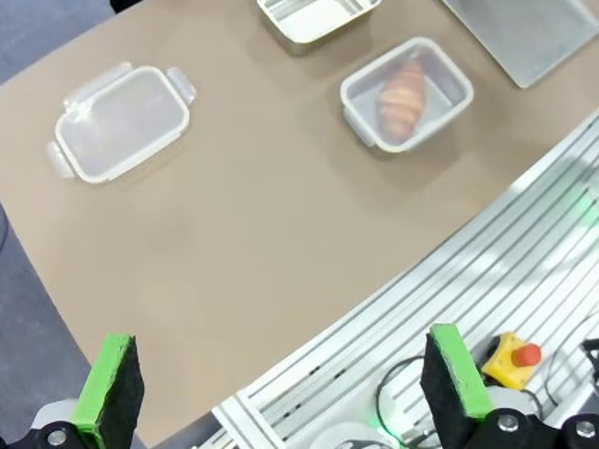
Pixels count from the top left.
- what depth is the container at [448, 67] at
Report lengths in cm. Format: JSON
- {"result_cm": 74.3}
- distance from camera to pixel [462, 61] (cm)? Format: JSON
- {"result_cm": 81.4}
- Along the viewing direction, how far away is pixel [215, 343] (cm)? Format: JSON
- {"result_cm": 66.3}
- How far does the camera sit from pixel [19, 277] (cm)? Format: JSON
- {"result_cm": 148.5}
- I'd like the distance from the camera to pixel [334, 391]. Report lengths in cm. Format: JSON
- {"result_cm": 79.8}
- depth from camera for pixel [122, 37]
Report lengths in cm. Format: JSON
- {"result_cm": 75.4}
